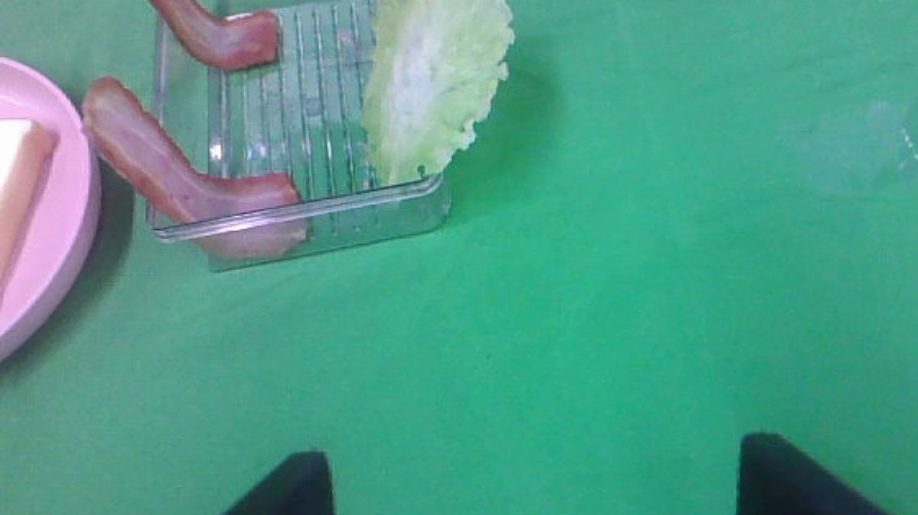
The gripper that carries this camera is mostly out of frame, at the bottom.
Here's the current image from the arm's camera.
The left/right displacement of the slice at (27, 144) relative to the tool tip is 245 millimeters left.
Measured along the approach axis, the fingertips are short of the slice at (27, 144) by 321 millimeters.
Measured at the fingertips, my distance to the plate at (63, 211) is 382 millimeters.
